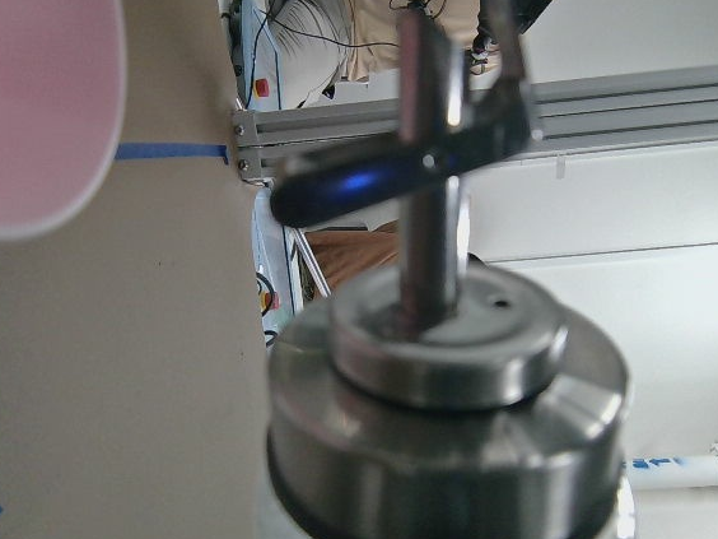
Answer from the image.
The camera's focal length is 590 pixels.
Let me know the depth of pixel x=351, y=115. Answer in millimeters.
Looks like 540 mm.
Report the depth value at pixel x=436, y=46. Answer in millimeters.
144 mm, roughly.
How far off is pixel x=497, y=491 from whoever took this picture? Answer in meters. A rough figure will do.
That's 0.13 m.
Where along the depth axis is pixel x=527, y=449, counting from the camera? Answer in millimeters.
Pixel x=527, y=449 sits about 137 mm away.
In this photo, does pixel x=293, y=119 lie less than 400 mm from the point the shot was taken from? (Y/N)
N
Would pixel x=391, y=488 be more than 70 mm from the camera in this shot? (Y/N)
Y
